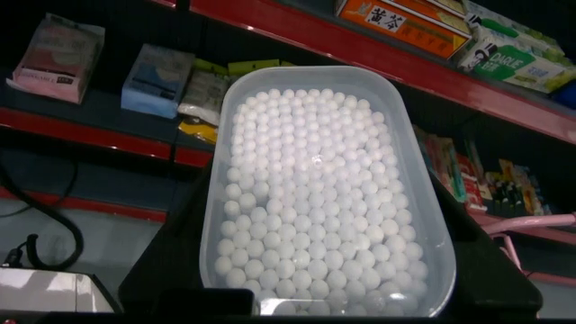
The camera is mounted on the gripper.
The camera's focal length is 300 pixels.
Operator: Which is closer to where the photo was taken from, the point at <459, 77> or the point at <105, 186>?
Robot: Should be the point at <459, 77>.
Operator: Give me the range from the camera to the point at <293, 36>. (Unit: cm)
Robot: The camera is 36.3 centimeters from the point at <293, 36>.
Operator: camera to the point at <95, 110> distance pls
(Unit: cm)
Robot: The depth is 63.9 centimeters.
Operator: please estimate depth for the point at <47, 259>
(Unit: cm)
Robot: Roughly 91.9 centimeters from the viewpoint.
